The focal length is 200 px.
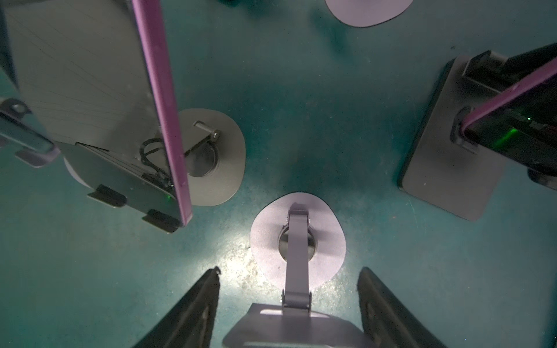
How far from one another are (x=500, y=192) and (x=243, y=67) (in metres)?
0.246

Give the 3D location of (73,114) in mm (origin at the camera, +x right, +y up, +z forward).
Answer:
(-87, 20, 79)

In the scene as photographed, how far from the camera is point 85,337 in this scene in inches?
7.63

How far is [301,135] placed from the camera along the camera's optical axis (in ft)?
0.573

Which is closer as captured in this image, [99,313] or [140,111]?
[140,111]

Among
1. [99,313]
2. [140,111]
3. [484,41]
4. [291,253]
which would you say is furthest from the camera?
[99,313]

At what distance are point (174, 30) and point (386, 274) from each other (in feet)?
0.927

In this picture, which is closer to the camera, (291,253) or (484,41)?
(291,253)

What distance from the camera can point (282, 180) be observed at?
0.177 meters

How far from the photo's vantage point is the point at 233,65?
0.176 metres

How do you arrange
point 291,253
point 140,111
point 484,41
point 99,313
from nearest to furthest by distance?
point 140,111
point 291,253
point 484,41
point 99,313

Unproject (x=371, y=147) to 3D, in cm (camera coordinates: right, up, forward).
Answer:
(7.3, 1.7, 17.2)

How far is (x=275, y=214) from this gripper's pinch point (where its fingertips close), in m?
0.085

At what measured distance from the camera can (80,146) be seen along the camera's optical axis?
0.305 feet

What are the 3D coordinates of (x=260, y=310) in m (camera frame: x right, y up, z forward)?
(-0.014, -0.066, 0.097)

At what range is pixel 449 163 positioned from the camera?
162 mm

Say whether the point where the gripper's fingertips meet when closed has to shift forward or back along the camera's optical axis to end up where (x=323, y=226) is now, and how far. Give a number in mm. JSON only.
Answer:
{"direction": "forward", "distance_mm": 82}

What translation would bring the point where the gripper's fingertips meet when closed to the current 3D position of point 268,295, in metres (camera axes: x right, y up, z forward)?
(-0.017, -0.061, 0.088)

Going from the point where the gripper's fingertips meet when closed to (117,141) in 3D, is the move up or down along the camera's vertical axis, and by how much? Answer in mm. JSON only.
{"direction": "up", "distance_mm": 61}

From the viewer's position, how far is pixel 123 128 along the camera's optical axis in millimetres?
74

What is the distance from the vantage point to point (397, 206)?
17.3 centimetres

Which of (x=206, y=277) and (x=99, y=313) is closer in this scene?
(x=206, y=277)

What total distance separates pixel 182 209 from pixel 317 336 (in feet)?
0.270

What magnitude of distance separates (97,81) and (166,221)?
7.8 centimetres

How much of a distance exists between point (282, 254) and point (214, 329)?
0.318 feet

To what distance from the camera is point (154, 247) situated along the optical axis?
18.6cm

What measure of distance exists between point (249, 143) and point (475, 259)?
0.221 metres
